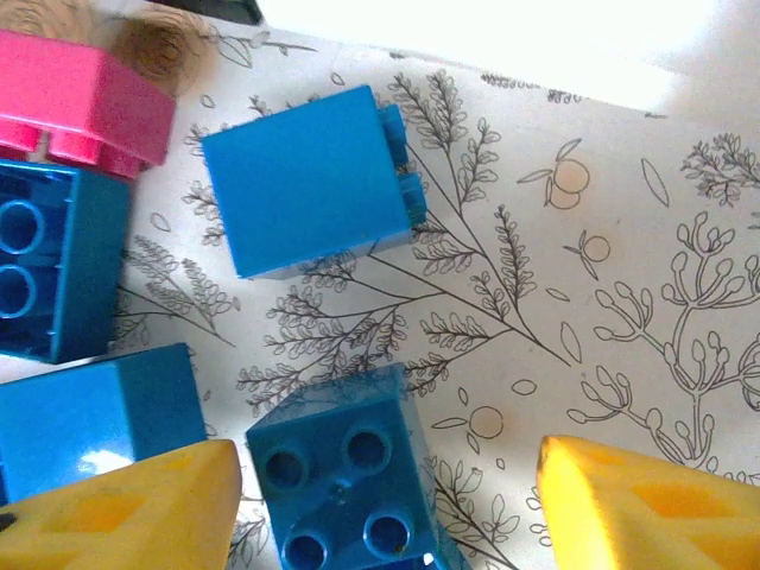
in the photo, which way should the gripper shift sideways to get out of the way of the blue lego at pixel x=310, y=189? Right.
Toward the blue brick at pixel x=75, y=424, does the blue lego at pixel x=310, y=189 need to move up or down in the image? Down.
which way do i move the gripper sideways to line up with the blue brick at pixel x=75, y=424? Left.
